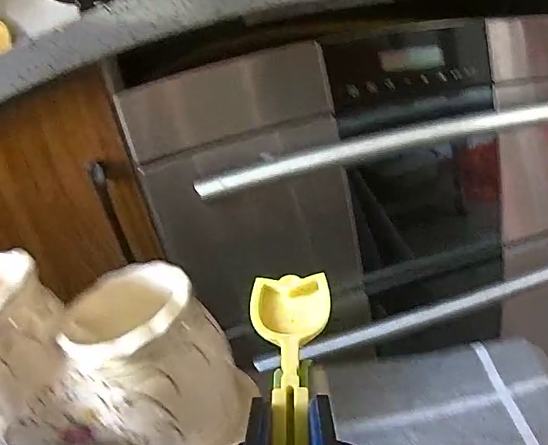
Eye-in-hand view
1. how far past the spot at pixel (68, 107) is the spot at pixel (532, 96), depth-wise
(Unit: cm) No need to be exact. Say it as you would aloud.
Seven centimetres.
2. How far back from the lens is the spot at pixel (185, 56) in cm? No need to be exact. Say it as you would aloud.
Forty-six centimetres.
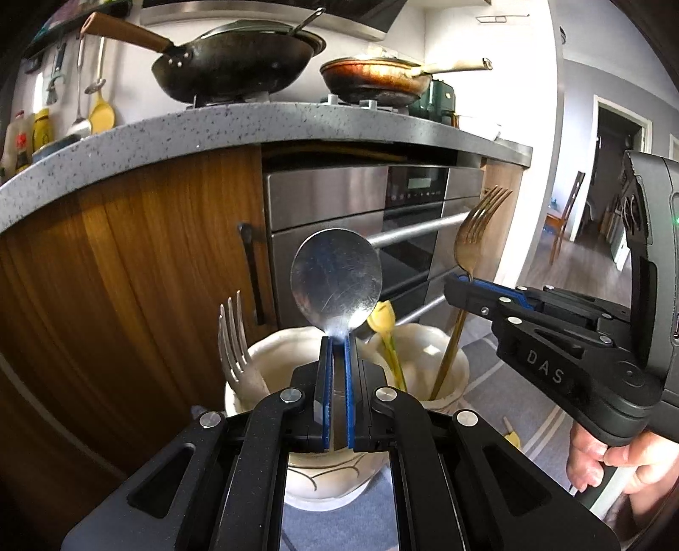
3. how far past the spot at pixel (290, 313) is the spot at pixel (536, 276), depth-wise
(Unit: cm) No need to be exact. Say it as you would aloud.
One hundred seventeen centimetres.
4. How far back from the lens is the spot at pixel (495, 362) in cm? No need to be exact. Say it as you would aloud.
Thirty-two centimetres.
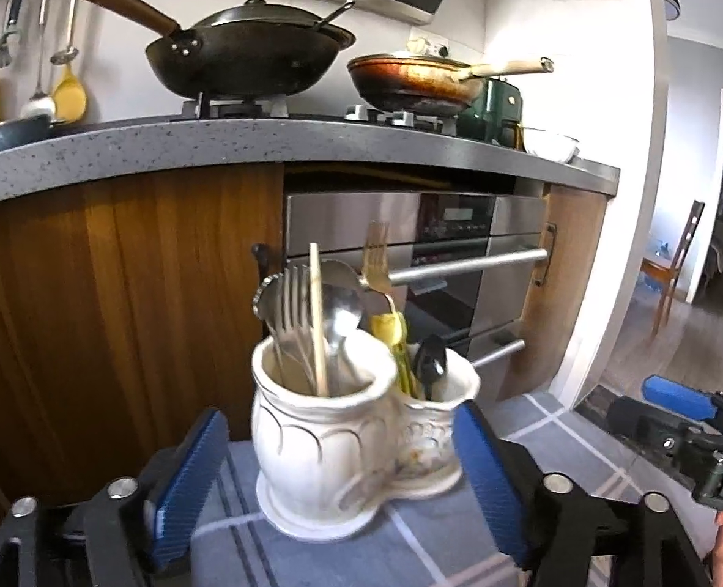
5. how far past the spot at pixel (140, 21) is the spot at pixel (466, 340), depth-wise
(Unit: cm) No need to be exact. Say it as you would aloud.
Forty-two centimetres.
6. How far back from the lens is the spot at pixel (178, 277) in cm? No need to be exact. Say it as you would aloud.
Thirty-seven centimetres.
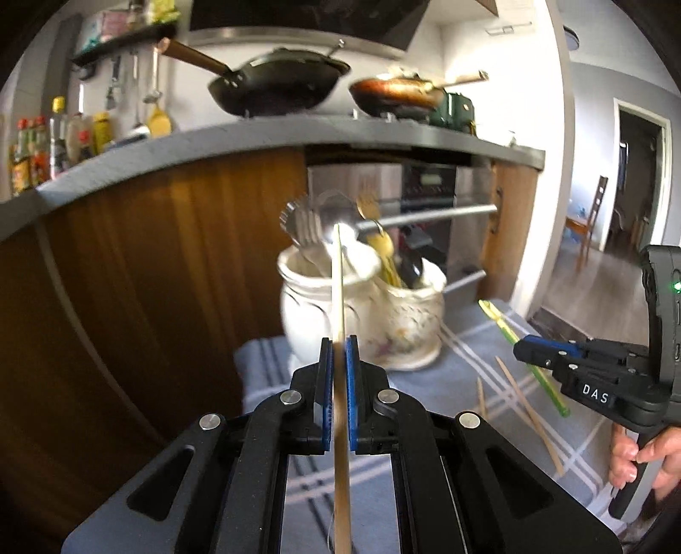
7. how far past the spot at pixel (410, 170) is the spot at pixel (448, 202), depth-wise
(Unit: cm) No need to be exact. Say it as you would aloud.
Ten centimetres.
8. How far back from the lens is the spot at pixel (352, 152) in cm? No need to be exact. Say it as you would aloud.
Fifty centimetres.
